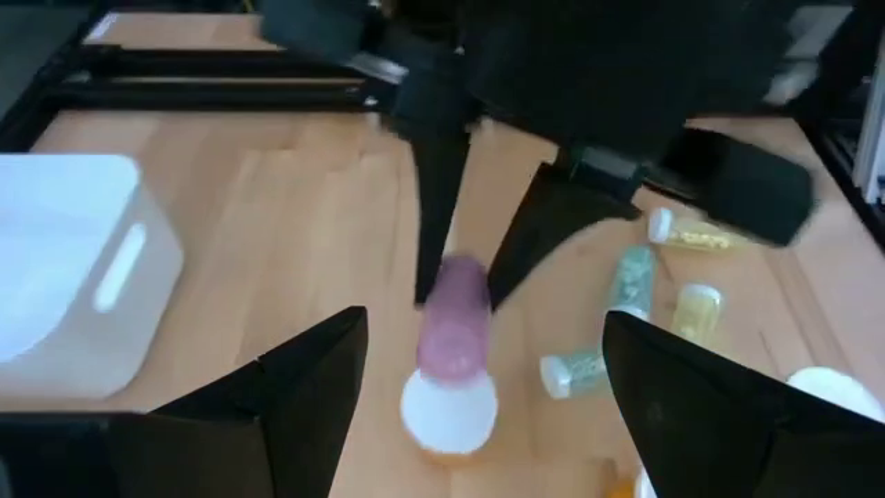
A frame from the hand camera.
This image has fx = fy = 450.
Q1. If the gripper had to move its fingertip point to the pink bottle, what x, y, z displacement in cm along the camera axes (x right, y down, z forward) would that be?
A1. [-0.5, -0.3, 7.2]

